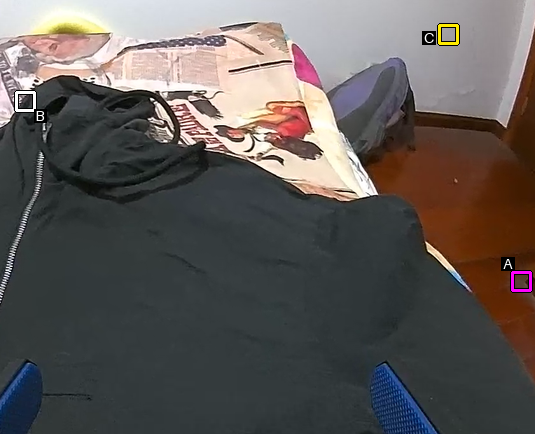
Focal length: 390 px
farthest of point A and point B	Point A.
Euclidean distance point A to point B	1.356 m.
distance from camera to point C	1.529 m.
